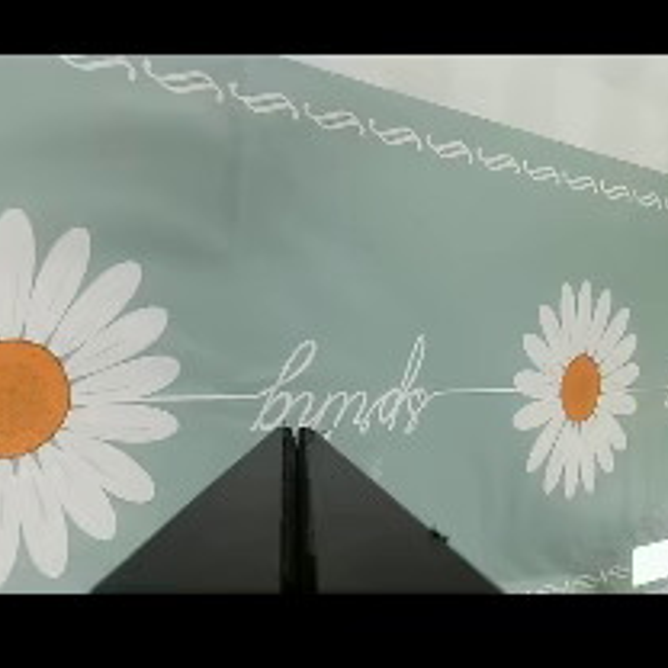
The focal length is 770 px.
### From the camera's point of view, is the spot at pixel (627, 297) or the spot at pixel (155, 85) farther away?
spot at pixel (627, 297)

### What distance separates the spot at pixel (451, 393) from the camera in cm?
37.2

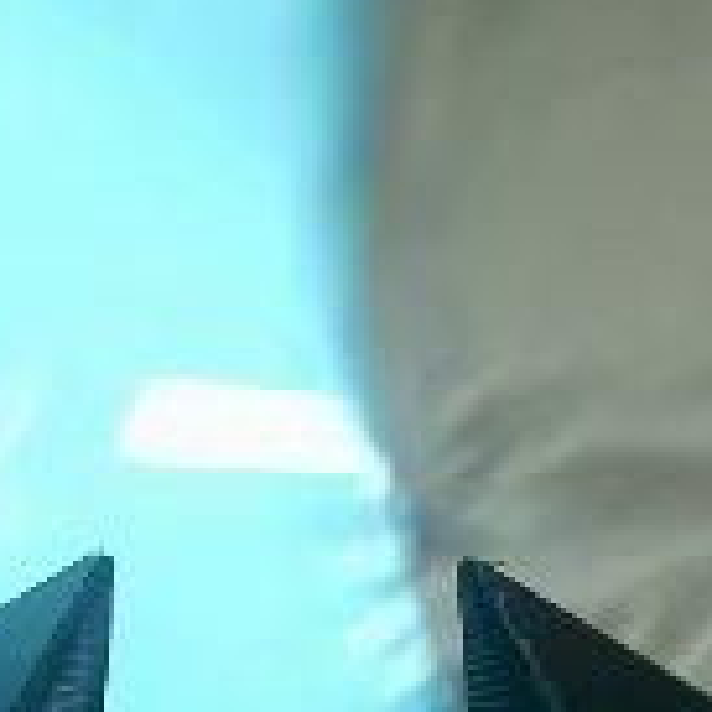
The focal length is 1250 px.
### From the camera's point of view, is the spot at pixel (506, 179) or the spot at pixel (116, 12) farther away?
spot at pixel (506, 179)

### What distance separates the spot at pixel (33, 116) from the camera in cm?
18.5

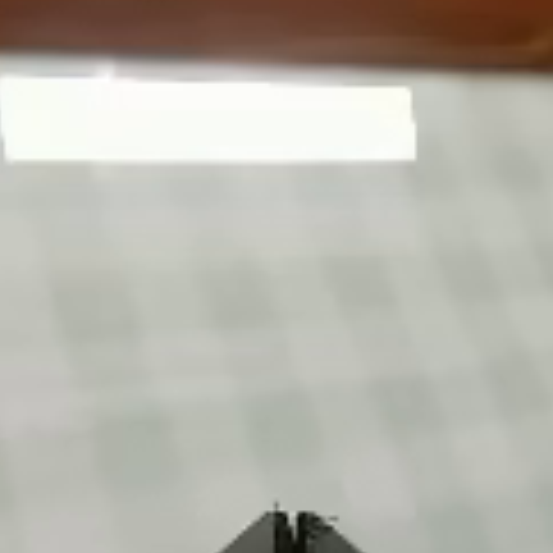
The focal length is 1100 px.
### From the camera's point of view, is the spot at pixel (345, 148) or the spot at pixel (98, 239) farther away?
spot at pixel (345, 148)

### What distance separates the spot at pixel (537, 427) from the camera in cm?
60.8

